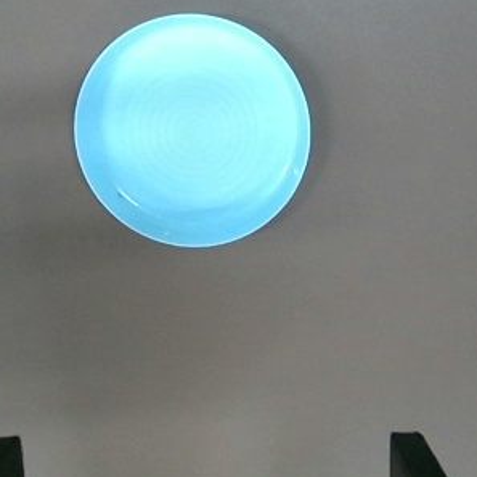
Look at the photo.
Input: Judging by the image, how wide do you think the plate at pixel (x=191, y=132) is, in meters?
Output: Around 0.186 metres
